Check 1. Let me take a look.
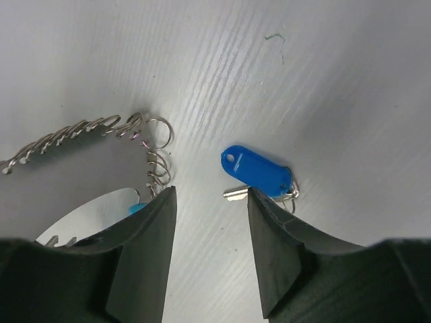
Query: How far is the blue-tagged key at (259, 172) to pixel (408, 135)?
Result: 8.2 centimeters
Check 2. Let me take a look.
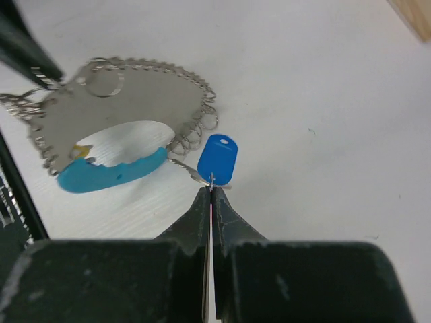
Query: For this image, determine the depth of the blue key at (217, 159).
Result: 15.9 centimeters
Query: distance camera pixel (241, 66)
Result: 30.7 centimeters
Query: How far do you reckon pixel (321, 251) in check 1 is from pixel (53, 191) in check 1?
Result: 16.0 centimeters
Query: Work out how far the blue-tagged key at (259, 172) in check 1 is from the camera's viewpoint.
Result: 16.9 centimeters
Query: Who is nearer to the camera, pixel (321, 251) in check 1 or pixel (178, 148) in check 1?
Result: Pixel (321, 251) in check 1
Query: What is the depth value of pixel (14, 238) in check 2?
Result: 26.5 centimeters
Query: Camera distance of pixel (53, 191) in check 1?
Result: 16.1 centimeters
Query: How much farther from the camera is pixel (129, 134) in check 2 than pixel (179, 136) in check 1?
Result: 9.9 centimeters
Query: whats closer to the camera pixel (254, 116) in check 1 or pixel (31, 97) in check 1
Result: Pixel (254, 116) in check 1
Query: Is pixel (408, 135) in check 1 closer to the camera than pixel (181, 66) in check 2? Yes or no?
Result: Yes
